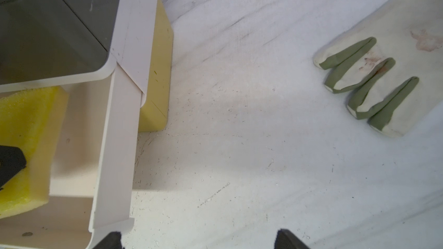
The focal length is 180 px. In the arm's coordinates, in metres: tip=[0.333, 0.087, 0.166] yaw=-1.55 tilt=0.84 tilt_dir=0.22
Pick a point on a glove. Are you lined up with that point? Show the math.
Glove: at (384, 76)
Where the gripper would land if lowered vertically: (222, 222)
Offset right in the image ≈ 0.224 m
Offset up in the image ≈ 0.171 m
Image right, in the arm's axes = (cos(yaw), sin(yaw)) = (cos(-1.55), sin(-1.55)) = (0.021, -1.000)
Image up, in the arm's axes = (-sin(yaw), cos(yaw)) = (1.000, 0.021)
Move = offset right × image right + offset up × image up = 0.224 × (0.021, -1.000) + 0.171 × (1.000, 0.021) = (0.176, -0.220) m
Target = tip + move = (0.333, 0.087) + (0.176, -0.220) = (0.509, -0.133) m
Length of the move = √(0.176² + (-0.220)²) = 0.282 m
Lined up (within 0.02 m)? 0.282 ≥ 0.02, so no
